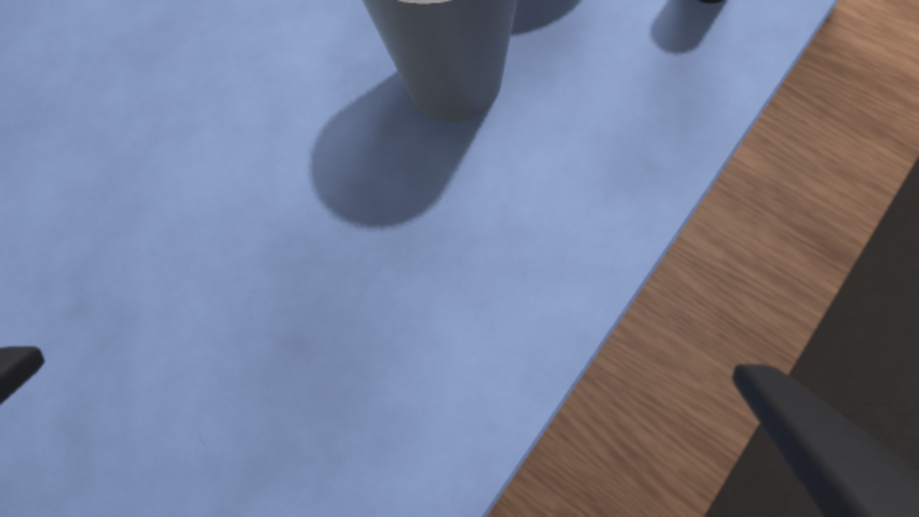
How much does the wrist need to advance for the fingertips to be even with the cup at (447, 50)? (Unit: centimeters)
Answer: 20.3 cm
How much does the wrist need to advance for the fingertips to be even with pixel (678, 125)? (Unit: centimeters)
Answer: 25.4 cm
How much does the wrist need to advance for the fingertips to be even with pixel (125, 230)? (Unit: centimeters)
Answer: 23.3 cm
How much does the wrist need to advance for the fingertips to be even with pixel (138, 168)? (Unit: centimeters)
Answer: 26.0 cm
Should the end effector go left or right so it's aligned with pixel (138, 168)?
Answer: Left
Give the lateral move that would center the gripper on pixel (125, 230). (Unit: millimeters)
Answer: Left: 193 mm
